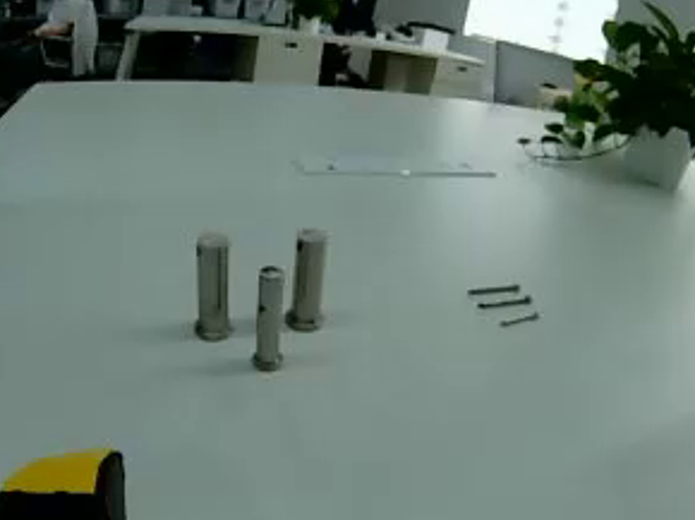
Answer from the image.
Distance from camera: which is greater, the metal pins at (x=269, y=319) or the potted plant at (x=657, y=94)?
(A) the potted plant (B) the metal pins
(A) the potted plant
For this image, is the camera closer to the spot at pixel (x=552, y=204) or not, when compared with the cotter pins at (x=511, y=303)?
(A) No (B) Yes
(A) No
For the log: distance between the cotter pins at (x=511, y=303) and the spot at pixel (x=343, y=271)?
(A) 14 cm (B) 29 cm (C) 58 cm
(A) 14 cm
Which is closer to the camera if you compare the spot at pixel (x=571, y=233) and the spot at pixel (x=180, y=283)?
(A) the spot at pixel (x=180, y=283) (B) the spot at pixel (x=571, y=233)
(A) the spot at pixel (x=180, y=283)
I wonder if the spot at pixel (x=343, y=271) is further away from the camera than the spot at pixel (x=248, y=140).
(A) Yes (B) No
(B) No
Taking depth into account, what's the distance between the potted plant at (x=657, y=94) and the metal pins at (x=269, y=319)?
(A) 25 cm (B) 146 cm (C) 81 cm (D) 44 cm
(C) 81 cm
what depth is the spot at pixel (x=480, y=13) at
(A) 788 cm (B) 1134 cm (C) 548 cm (D) 381 cm
(D) 381 cm
